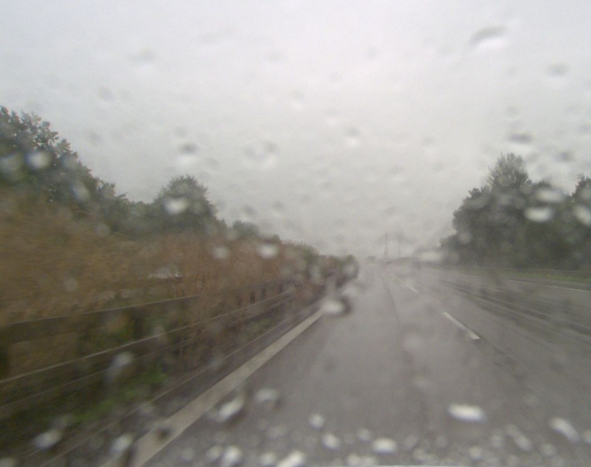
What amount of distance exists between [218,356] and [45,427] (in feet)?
12.5

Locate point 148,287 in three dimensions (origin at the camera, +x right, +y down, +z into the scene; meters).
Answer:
(-2.39, 0.93, 9.64)

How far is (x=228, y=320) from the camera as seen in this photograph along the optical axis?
26.5 feet

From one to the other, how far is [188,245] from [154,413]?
24.4ft

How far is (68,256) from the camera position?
6120 millimetres

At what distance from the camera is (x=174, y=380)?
22.7 ft

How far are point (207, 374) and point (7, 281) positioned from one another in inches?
110

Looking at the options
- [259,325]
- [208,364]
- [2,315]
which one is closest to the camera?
[2,315]

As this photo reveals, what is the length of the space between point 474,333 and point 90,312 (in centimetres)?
761

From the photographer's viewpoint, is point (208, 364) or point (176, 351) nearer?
point (208, 364)

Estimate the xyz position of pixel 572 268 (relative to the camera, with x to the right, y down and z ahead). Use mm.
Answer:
(29937, 3740, 54744)

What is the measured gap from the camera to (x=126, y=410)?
18.1 feet

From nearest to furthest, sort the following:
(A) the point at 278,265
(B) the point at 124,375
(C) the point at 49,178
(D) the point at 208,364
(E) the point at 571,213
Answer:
1. (B) the point at 124,375
2. (D) the point at 208,364
3. (A) the point at 278,265
4. (E) the point at 571,213
5. (C) the point at 49,178

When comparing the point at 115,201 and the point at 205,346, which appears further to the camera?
the point at 115,201

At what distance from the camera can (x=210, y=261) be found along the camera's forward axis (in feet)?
40.6

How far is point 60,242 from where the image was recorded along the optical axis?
6029 millimetres

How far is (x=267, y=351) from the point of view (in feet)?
31.9

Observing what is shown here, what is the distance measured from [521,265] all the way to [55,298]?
6481cm

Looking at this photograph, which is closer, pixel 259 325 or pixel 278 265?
pixel 259 325

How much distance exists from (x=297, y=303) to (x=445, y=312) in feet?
17.3

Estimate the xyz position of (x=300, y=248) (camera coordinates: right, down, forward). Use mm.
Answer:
(395, 708, 24058)

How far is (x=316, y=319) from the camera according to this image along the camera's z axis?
1513 centimetres

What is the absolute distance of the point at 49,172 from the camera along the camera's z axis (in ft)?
245
